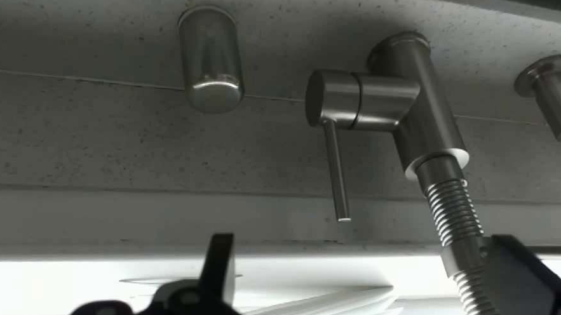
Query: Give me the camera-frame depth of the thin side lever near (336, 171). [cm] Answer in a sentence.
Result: From the lens, the thin side lever near (336, 171) is about 33.5cm away.
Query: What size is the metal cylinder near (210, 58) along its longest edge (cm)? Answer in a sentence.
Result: The longest visible dimension of the metal cylinder near (210, 58) is 8.0cm.
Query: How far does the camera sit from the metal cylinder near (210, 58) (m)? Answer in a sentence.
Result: The metal cylinder near (210, 58) is at a depth of 0.325m.
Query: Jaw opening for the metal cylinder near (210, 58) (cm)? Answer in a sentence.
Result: To fit around the metal cylinder near (210, 58), the fingers should spread 4.2cm.
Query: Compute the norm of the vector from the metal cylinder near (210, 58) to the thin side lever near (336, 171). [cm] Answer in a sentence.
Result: Measured point to point, the metal cylinder near (210, 58) and the thin side lever near (336, 171) are 11.9cm apart.
